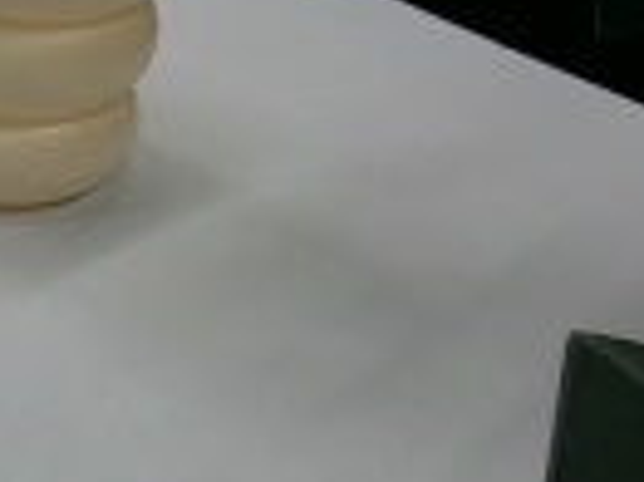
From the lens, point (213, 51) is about 492 millimetres away.
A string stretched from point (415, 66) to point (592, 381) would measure 447 millimetres.
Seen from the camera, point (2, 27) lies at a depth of 300 millimetres.
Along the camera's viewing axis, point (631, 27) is 304 millimetres out.
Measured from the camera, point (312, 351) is 325 millimetres away.
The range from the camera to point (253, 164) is 412 millimetres.
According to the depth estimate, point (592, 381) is 107 millimetres from the camera.
